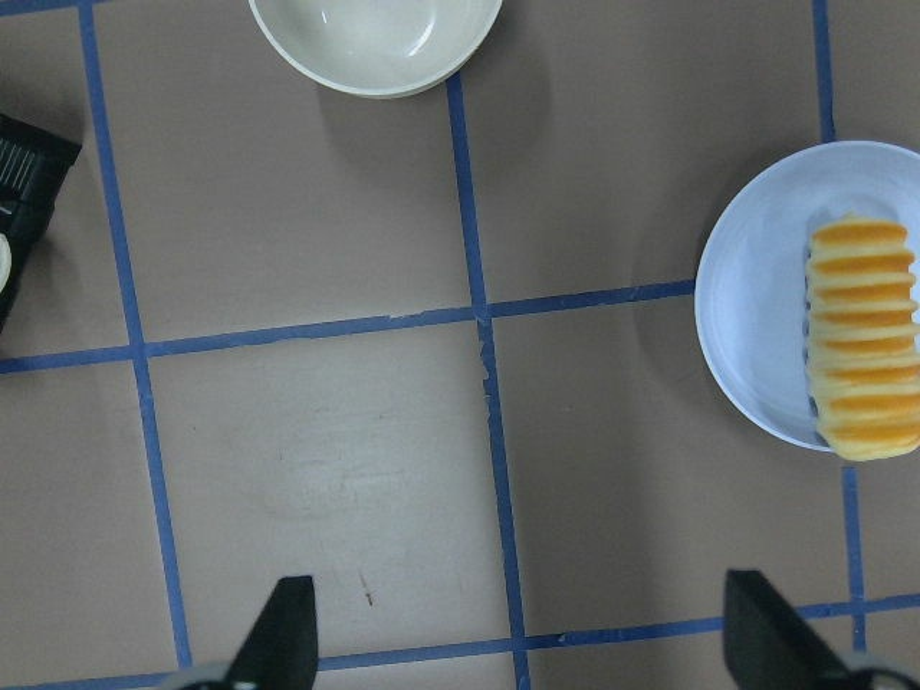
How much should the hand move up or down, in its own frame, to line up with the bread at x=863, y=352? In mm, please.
27 millimetres up.
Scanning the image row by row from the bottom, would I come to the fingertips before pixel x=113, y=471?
Yes.
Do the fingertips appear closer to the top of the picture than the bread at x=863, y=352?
No.
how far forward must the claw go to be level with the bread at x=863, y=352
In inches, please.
9.8 inches.
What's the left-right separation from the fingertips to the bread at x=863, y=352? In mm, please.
227 millimetres to the right.
